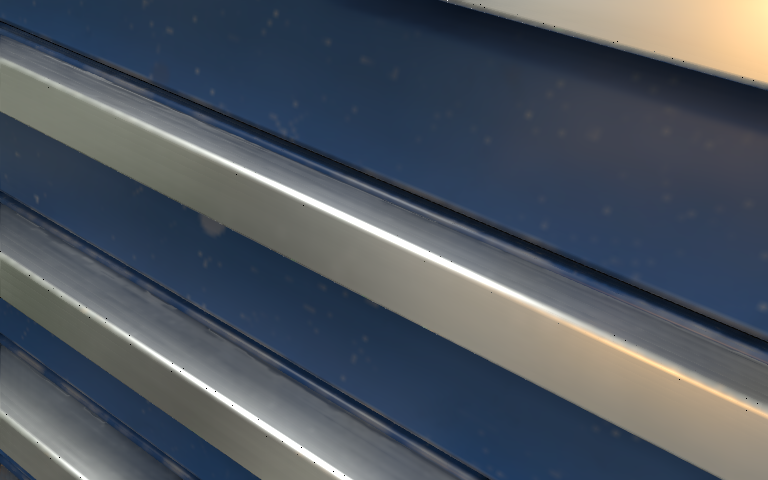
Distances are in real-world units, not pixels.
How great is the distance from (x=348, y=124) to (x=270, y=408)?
11.8 cm

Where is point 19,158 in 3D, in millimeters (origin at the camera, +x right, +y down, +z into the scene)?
(-201, -45, 306)

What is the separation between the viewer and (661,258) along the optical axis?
6.78 inches

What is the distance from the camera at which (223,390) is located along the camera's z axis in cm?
22.7

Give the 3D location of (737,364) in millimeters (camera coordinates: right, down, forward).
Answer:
(101, 35, 158)

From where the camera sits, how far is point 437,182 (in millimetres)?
200

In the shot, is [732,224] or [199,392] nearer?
[732,224]

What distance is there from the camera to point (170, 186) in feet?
0.696

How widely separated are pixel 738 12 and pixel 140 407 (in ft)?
1.014

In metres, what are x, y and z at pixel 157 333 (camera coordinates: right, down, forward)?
(-0.102, 0.042, 0.250)

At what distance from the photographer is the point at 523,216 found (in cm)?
18.9

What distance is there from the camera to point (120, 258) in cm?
28.4

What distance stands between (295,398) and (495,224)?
4.48 inches

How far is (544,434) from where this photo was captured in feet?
0.657

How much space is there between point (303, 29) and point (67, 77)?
0.115m

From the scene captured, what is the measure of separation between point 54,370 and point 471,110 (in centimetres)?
29.2

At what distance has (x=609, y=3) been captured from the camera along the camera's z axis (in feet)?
0.445

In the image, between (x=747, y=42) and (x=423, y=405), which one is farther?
(x=423, y=405)

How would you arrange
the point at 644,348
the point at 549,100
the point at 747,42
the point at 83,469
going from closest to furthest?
the point at 747,42
the point at 644,348
the point at 549,100
the point at 83,469

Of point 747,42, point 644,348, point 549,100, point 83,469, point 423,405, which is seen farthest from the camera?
point 83,469

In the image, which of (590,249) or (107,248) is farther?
(107,248)

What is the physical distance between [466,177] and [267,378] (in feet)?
0.409

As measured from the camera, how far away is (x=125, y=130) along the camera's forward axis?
217 millimetres
